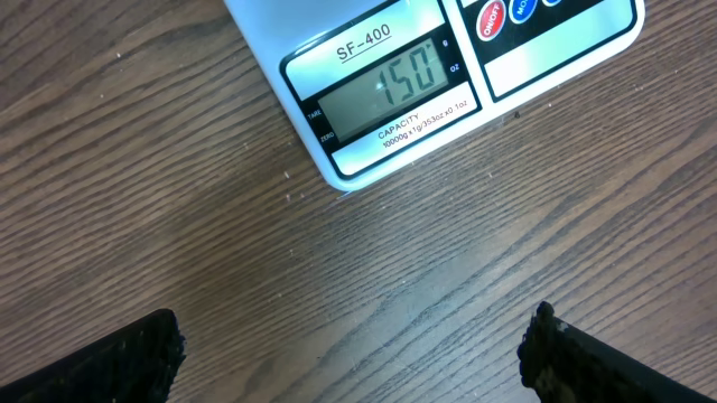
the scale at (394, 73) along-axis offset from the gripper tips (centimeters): 8.4
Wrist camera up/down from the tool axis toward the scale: up
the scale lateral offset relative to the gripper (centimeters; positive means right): 1.5
